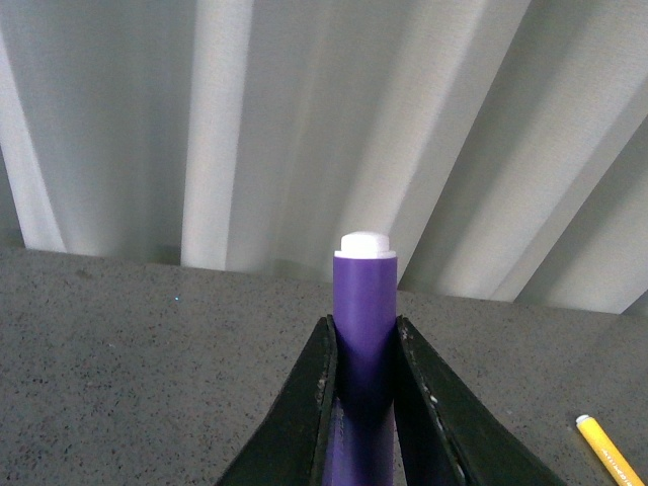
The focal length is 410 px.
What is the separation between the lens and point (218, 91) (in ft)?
0.98

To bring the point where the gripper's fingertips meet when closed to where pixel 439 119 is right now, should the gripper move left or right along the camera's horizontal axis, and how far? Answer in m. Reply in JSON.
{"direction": "right", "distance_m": 0.087}

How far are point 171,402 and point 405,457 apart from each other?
0.25 meters

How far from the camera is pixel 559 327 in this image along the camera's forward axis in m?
0.48

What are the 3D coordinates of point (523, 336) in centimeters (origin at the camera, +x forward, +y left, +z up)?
(45.0, -22.4, -9.8)

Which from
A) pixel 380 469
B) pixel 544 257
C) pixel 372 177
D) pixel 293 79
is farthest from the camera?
pixel 544 257

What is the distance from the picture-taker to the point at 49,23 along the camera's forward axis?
265mm

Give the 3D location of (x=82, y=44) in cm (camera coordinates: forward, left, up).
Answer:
(28.4, 17.1, 14.6)

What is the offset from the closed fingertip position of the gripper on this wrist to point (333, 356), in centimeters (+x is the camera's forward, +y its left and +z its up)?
(-2.1, 0.7, 0.0)

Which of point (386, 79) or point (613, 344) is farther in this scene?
point (613, 344)

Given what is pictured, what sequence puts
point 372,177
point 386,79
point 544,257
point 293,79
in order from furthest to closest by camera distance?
point 544,257 > point 372,177 > point 386,79 > point 293,79

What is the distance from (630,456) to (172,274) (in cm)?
44.6

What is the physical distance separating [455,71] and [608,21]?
132 mm

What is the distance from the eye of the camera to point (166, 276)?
1.263 ft

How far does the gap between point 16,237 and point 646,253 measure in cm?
69.5

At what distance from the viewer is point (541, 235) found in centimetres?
42.7

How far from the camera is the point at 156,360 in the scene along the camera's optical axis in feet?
1.01

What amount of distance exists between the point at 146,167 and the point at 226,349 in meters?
0.18

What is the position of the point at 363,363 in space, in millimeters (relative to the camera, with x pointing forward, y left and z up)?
(88, -9, -25)

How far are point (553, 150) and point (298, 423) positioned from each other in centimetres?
38.9

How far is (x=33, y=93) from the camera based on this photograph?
11.09 inches

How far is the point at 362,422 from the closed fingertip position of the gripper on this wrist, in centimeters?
2.1

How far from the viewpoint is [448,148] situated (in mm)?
359

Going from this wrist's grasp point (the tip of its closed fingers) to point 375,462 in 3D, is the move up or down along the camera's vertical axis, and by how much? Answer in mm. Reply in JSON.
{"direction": "down", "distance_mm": 27}

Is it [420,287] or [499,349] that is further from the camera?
[420,287]

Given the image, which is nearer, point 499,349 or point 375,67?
point 375,67

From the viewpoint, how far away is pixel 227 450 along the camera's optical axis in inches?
10.47
